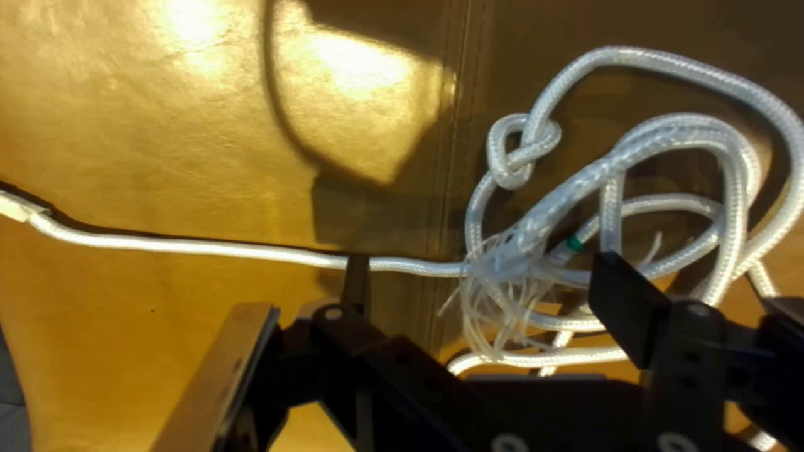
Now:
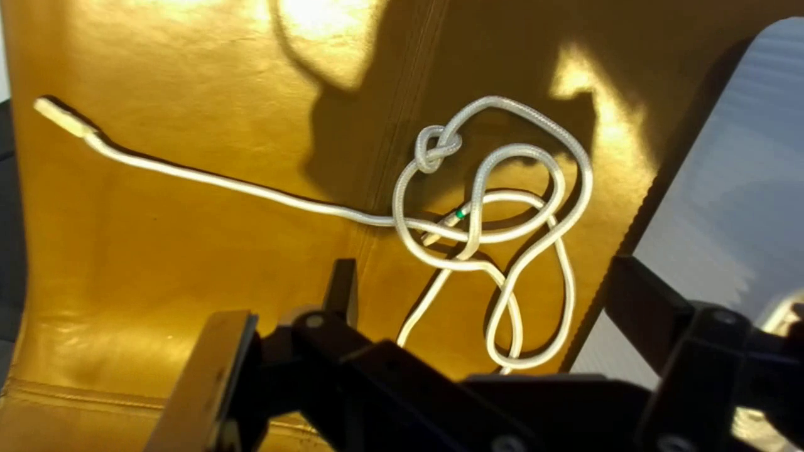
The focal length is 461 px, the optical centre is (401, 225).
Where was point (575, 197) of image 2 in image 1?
[776, 189]
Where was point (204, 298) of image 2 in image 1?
hidden
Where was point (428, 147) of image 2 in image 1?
[508, 148]
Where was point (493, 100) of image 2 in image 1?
[603, 55]
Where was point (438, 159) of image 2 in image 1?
[526, 164]
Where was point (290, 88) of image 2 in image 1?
[288, 100]
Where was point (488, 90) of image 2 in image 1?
[596, 39]
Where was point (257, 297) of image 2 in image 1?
hidden
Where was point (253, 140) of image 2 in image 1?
[252, 185]
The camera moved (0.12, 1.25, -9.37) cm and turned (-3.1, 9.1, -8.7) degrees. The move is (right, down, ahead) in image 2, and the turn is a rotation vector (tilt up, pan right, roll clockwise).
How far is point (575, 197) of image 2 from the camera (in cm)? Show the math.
Match in image 1: (776, 189)
Lens distortion: small
With the camera's turn undone = (776, 189) rotated by (3.1, -9.1, 8.7) degrees = (671, 215)
Shift in x = 671 − 575 = 96 px
Pixels from centre = 671 − 401 = 270 px
Depth = (focal length × move right − pixels from centre × move ahead) / shift = (461 × 0.12 − 270 × (-9.37)) / 96 = (55.32 − (-2529.9)) / 96 = 2585.22 / 96 = 26.9 cm
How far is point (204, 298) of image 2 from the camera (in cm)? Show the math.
Match in image 1: hidden, so can't triangulate
Depth by eye ≈ 31.0 cm
